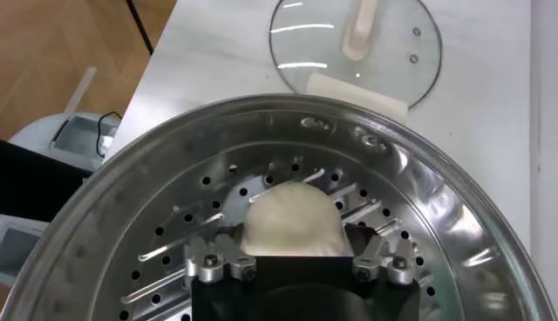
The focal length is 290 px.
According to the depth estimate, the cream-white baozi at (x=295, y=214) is 0.228 meters from the camera.
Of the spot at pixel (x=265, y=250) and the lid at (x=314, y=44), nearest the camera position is the spot at pixel (x=265, y=250).
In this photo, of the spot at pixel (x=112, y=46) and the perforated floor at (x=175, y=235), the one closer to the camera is the perforated floor at (x=175, y=235).
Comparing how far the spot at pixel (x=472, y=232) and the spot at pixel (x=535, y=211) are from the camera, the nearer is the spot at pixel (x=472, y=232).
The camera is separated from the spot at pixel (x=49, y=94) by 1.244 meters.
